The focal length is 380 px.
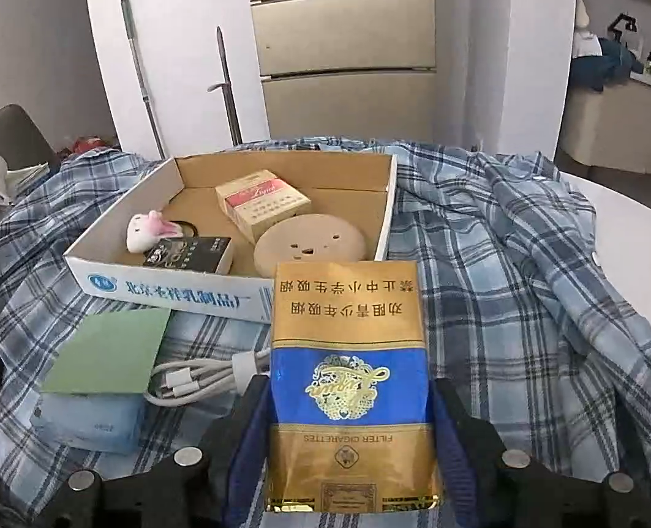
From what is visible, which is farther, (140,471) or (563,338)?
(563,338)

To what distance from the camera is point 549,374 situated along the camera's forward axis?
0.594 ft

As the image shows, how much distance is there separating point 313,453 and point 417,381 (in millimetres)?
39

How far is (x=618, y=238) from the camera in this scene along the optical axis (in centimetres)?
28.3

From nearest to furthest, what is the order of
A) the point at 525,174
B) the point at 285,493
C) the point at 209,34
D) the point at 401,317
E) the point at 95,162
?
the point at 285,493 < the point at 401,317 < the point at 525,174 < the point at 95,162 < the point at 209,34

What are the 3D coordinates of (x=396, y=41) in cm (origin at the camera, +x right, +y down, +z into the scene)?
(19.4, -64.8, 93.8)

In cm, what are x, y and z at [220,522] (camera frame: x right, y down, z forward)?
(-2.2, 5.0, 5.9)

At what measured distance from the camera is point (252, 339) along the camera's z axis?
0.750 feet

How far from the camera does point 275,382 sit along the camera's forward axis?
0.363ft

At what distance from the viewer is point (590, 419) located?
0.136 m

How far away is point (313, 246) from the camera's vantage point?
0.885ft

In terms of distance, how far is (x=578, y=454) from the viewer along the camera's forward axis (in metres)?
0.130

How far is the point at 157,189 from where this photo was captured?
1.179 ft

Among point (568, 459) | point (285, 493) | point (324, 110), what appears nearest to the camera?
point (285, 493)

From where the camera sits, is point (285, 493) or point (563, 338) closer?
point (285, 493)

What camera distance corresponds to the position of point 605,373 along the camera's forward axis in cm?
14.5

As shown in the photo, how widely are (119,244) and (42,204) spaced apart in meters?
0.209

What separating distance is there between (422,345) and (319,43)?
42.60 inches

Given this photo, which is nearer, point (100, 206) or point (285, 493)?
point (285, 493)

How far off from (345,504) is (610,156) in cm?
158.6

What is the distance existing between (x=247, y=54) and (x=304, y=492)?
5.526ft

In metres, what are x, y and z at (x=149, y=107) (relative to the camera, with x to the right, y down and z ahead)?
(-0.857, -0.769, 1.575)

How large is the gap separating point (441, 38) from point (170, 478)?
172.4cm
